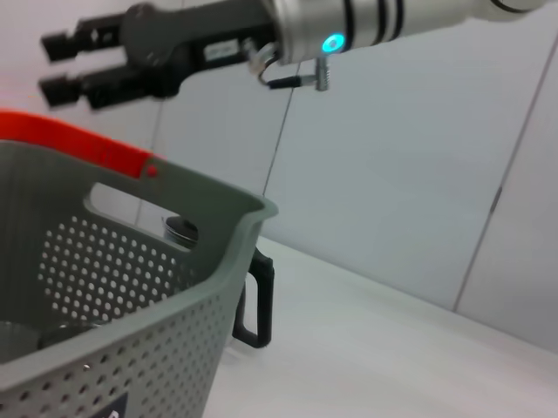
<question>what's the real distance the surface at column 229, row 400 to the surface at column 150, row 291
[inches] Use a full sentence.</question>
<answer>The actual distance between the surface at column 229, row 400 and the surface at column 150, row 291 is close to 5.0 inches.</answer>
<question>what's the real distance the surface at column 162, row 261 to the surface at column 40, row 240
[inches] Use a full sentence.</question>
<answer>The actual distance between the surface at column 162, row 261 and the surface at column 40, row 240 is close to 4.7 inches.</answer>
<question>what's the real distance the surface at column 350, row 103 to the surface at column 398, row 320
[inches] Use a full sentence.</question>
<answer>The actual distance between the surface at column 350, row 103 and the surface at column 398, row 320 is close to 15.2 inches.</answer>
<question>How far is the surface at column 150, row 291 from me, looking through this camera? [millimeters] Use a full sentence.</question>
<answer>The surface at column 150, row 291 sits 434 millimeters from the camera.</answer>
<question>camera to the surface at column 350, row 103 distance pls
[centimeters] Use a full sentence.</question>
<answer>The camera sees the surface at column 350, row 103 at a depth of 93.8 centimeters.</answer>
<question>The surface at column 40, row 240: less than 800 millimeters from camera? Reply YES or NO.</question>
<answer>YES.</answer>
